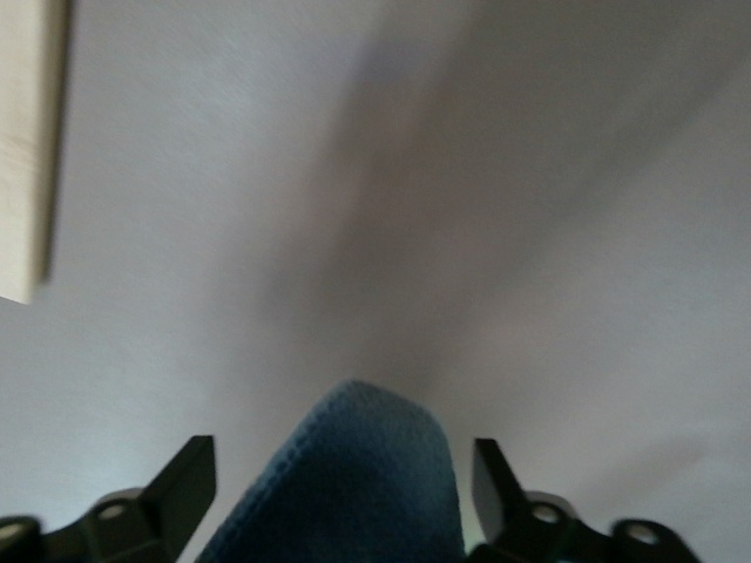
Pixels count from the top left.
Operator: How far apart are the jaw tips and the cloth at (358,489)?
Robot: 1.6 centimeters
